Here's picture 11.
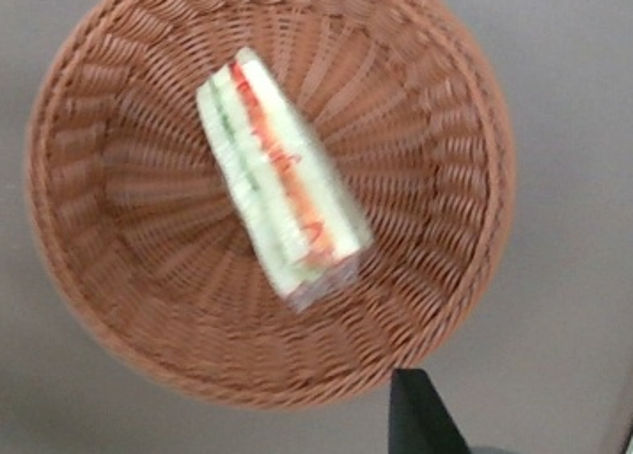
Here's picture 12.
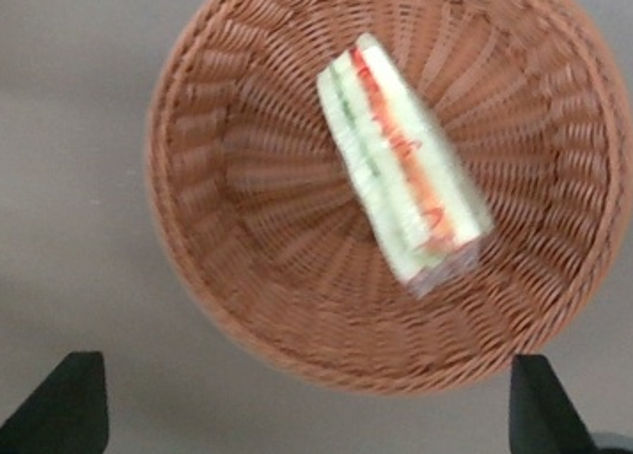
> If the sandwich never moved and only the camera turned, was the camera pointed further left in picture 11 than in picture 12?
No.
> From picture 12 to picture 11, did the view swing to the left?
No.
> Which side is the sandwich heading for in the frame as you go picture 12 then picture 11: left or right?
Left.
